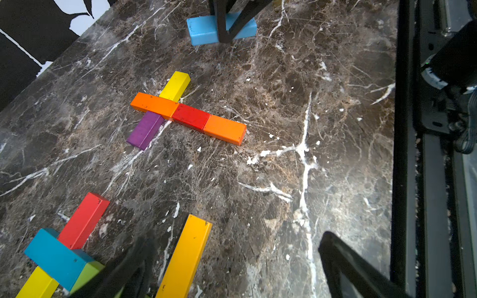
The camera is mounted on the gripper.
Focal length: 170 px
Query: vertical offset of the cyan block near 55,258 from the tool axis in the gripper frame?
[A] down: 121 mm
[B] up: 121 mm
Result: [A] down: 121 mm
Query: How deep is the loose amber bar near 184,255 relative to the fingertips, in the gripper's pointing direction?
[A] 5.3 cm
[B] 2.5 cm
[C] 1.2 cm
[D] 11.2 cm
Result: [A] 5.3 cm
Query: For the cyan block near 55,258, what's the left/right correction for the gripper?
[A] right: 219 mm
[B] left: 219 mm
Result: [B] left: 219 mm
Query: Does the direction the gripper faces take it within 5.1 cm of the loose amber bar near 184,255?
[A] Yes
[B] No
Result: [B] No
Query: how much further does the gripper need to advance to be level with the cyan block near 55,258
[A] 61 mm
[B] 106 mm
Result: [A] 61 mm
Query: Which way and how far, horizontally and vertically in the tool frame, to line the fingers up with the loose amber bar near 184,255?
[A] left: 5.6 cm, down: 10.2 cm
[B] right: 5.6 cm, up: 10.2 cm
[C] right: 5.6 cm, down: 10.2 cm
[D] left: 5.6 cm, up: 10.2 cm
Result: [A] left: 5.6 cm, down: 10.2 cm
